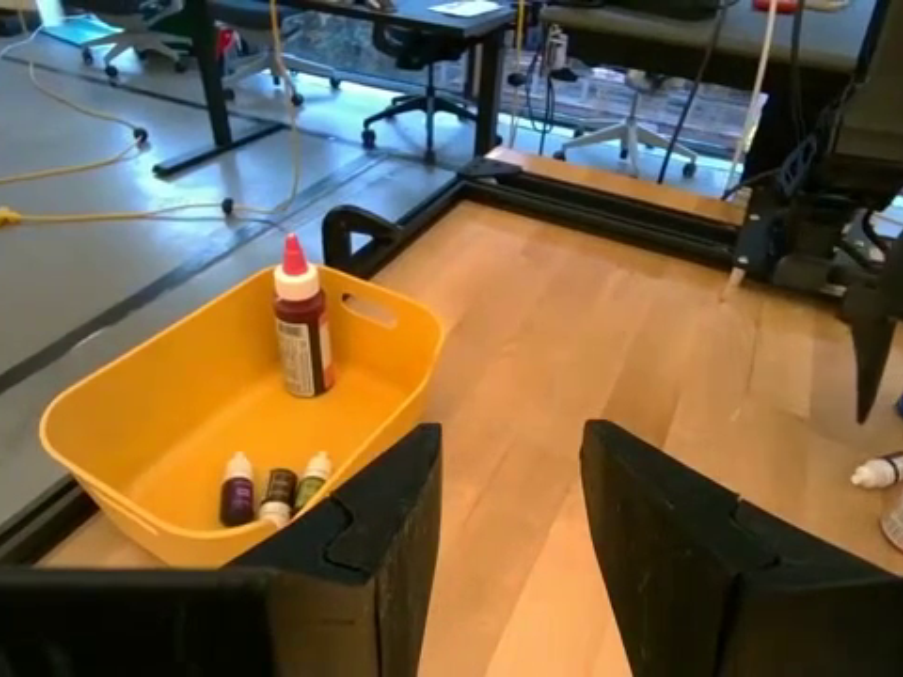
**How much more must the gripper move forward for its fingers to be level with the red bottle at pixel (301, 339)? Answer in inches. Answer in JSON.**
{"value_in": 11.3}

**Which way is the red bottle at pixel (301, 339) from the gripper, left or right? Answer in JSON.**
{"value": "left"}

